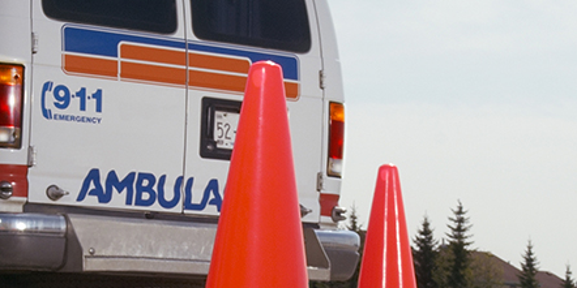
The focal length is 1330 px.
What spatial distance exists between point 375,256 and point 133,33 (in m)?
1.83

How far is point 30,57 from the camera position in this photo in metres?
7.09

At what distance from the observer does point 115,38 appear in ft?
24.3

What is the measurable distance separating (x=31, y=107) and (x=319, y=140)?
5.82 feet

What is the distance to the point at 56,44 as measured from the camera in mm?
7176

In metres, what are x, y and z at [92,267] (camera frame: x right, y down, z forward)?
(-1.02, 0.65, 7.10)

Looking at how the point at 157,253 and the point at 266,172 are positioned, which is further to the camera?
the point at 157,253

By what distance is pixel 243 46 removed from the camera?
7.82 meters

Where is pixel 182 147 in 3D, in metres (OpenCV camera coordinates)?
(-0.59, 0.02, 7.56)

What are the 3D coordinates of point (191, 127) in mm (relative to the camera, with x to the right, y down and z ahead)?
(-544, -96, 7594)

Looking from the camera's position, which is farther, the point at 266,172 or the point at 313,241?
the point at 313,241

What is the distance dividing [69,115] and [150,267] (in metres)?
0.92

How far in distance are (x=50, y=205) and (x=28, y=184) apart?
0.56ft

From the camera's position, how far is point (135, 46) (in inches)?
294

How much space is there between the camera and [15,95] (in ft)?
23.1

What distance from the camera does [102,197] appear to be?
7.30 meters

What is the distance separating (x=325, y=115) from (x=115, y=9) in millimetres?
1426

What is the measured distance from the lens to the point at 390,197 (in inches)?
285

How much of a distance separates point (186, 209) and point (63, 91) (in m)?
0.97

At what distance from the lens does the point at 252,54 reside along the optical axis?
7.83 m

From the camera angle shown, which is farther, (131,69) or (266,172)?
(131,69)
